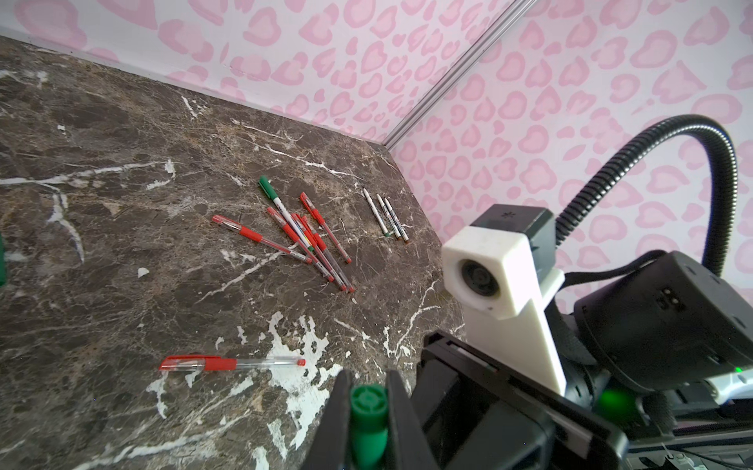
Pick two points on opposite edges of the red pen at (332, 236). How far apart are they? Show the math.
Actual span ≈ 14.8 cm
Edge pixels: (300, 194), (351, 261)
Span in pixels = √((351 − 300)² + (261 − 194)²) = 84 px
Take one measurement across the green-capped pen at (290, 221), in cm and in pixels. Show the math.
Actual span ≈ 14.0 cm
Edge pixels: (260, 177), (311, 251)
Span in pixels = √((311 − 260)² + (251 − 177)²) = 90 px
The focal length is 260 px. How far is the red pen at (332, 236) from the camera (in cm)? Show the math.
Distance = focal length × actual span ÷ span in pixels = 260 × 14.8 ÷ 84 = 45.8 cm
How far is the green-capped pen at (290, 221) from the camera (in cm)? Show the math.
Distance = focal length × actual span ÷ span in pixels = 260 × 14.0 ÷ 90 = 40.4 cm
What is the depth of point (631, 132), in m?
0.612
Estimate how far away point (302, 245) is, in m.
0.426
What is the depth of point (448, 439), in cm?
14.1
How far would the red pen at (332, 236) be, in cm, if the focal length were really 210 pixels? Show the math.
Distance = focal length × actual span ÷ span in pixels = 210 × 14.8 ÷ 84 = 37.0 cm
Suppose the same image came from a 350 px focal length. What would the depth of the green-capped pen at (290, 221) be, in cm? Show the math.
Distance = focal length × actual span ÷ span in pixels = 350 × 14.0 ÷ 90 = 54.4 cm
